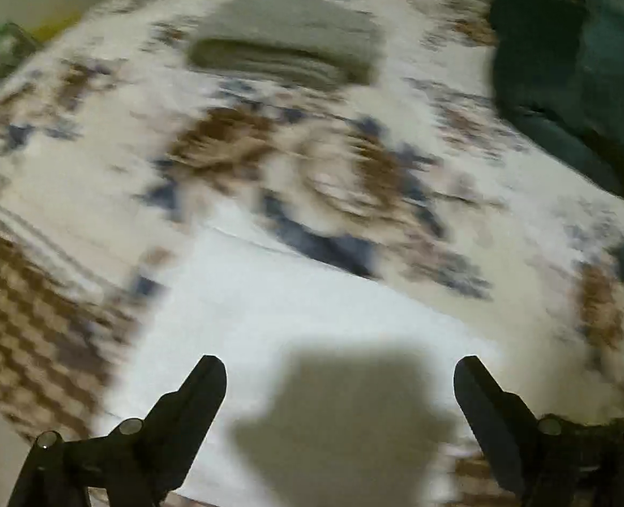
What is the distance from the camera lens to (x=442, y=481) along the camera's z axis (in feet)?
0.773

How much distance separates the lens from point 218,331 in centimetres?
28.0

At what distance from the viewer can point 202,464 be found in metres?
0.224

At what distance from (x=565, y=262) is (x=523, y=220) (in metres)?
0.095

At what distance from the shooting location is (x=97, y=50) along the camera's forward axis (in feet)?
1.655

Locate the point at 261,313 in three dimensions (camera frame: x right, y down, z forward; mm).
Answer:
(-46, 54, 294)

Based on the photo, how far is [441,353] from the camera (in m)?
0.295

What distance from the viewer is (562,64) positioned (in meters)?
0.409

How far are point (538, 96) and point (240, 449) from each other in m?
0.677

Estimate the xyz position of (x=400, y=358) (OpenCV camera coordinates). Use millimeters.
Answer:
(82, 98, 289)

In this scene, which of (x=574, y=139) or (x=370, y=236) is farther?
(x=574, y=139)

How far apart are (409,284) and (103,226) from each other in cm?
34.3

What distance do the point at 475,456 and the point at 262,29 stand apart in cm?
61.9

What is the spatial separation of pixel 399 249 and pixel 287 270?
12.5 cm

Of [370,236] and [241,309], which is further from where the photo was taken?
[370,236]

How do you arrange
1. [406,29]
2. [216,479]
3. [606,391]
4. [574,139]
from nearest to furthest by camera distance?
[216,479] → [606,391] → [574,139] → [406,29]

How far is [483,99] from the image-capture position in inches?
21.21

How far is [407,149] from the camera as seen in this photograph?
0.434 metres

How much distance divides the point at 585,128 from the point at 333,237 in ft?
1.727

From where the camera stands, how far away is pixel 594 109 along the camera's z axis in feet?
1.267

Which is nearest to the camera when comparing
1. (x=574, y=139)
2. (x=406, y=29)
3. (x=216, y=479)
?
(x=216, y=479)

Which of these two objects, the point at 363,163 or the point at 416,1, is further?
the point at 416,1

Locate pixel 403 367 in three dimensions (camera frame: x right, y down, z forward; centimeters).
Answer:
(8.4, 10.6, 28.5)
